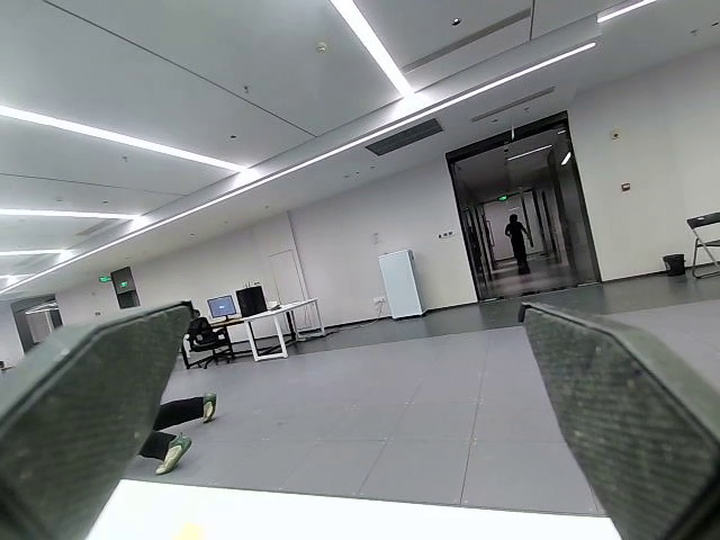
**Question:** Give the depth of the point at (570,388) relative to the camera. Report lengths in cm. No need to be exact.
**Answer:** about 8 cm

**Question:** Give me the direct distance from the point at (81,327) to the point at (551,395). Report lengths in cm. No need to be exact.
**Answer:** about 10 cm

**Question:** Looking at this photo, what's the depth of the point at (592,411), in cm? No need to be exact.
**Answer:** about 7 cm

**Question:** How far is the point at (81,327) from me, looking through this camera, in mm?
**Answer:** about 62 mm

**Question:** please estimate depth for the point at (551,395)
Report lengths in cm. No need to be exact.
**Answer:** about 8 cm

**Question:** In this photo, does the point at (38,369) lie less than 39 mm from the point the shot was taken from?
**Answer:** no

